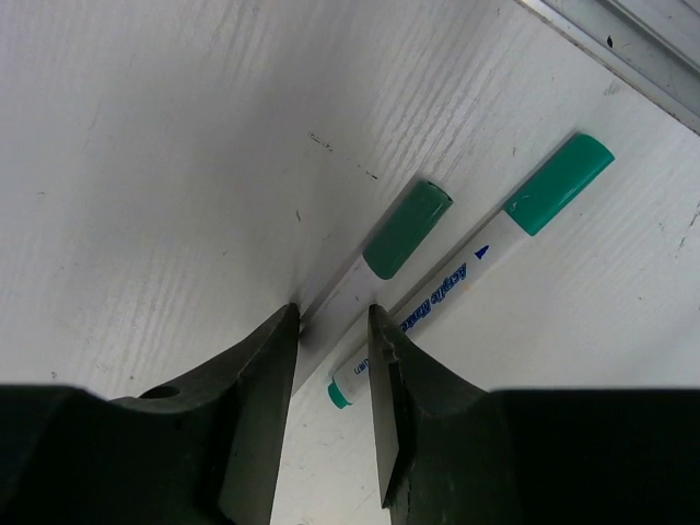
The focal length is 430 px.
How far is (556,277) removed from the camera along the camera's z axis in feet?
0.490

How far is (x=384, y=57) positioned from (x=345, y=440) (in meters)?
0.152

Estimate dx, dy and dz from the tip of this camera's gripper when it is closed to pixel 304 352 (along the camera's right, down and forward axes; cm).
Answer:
(-1.1, 1.4, 0.9)

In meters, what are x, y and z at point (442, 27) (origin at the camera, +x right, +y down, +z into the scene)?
(0.023, -0.060, 0.107)

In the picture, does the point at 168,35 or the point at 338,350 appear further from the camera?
the point at 338,350

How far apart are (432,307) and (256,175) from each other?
7.1 centimetres

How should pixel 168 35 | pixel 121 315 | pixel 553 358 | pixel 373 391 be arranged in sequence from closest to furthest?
1. pixel 168 35
2. pixel 373 391
3. pixel 121 315
4. pixel 553 358

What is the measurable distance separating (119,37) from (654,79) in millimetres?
142

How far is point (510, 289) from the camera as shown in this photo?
0.151 metres

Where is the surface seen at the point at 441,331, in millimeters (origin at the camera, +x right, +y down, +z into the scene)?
(34, 23, 159)

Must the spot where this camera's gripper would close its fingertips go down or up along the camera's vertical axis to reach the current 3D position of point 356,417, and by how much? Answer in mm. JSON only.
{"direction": "down", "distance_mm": 46}

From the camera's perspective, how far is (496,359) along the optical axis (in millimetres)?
168

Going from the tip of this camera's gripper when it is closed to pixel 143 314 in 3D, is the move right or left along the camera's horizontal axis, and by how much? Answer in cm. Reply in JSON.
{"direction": "left", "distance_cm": 6.4}

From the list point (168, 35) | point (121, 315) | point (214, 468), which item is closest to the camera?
point (214, 468)

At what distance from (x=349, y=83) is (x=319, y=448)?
0.495 ft

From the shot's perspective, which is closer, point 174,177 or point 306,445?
point 174,177

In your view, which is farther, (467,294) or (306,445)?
(306,445)

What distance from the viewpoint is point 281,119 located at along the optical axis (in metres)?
0.115

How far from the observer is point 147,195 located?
0.124 meters

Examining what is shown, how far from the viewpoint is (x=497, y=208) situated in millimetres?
133

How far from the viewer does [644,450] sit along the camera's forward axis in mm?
32

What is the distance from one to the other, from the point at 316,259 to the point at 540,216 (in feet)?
0.229

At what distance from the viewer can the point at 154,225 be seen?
12.9 cm

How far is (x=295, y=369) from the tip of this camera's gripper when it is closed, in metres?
0.028

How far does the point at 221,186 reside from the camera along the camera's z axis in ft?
0.407

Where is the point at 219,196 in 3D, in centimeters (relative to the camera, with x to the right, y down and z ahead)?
(-3.8, -2.1, 12.5)
